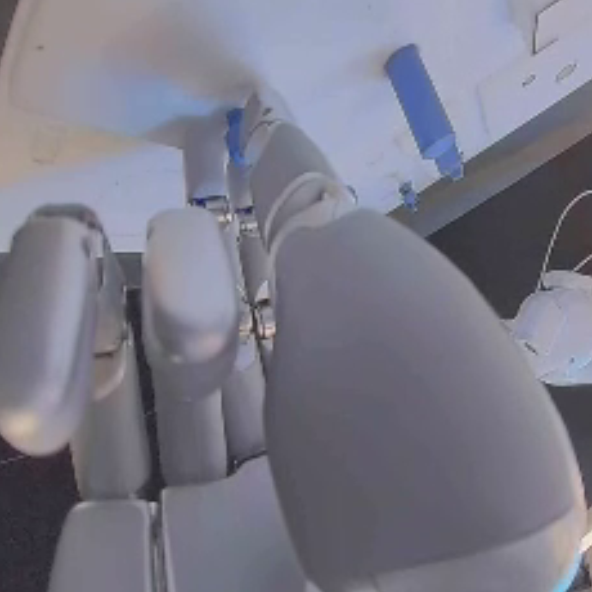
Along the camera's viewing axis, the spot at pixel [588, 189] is 57.0 centimetres out.
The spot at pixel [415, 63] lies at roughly 12.7 centimetres from the camera.
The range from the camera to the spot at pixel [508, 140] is 34.2 centimetres.
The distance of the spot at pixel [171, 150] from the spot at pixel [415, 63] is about 11.8 centimetres.
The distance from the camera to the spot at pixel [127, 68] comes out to 9.7 centimetres.
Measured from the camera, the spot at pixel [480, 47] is 15.4 centimetres away.
